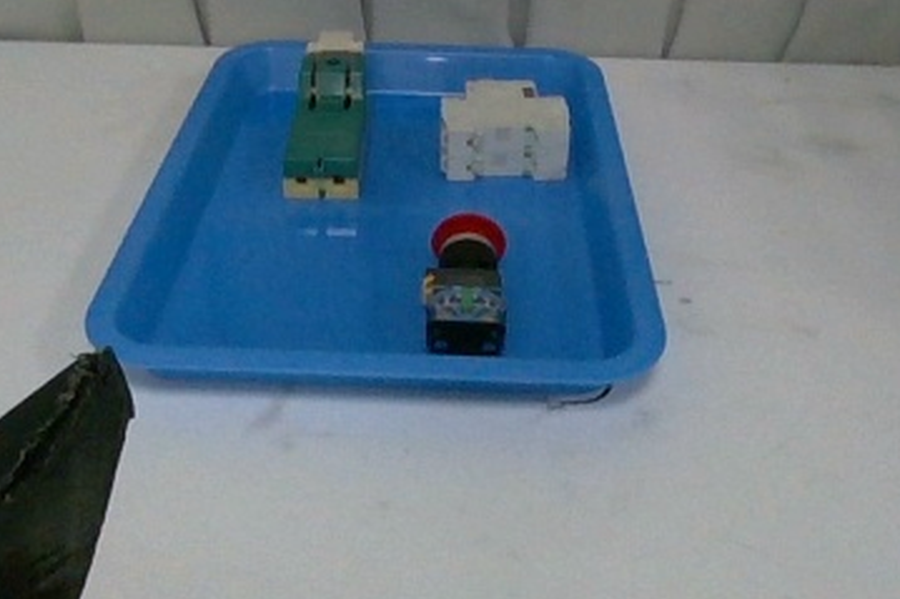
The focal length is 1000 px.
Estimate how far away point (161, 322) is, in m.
0.495
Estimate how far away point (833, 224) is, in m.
0.581
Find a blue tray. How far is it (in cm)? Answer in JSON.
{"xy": [229, 291], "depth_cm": 51.7}
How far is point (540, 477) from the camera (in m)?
0.419
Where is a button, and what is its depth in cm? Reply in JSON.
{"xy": [470, 279], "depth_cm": 47.6}
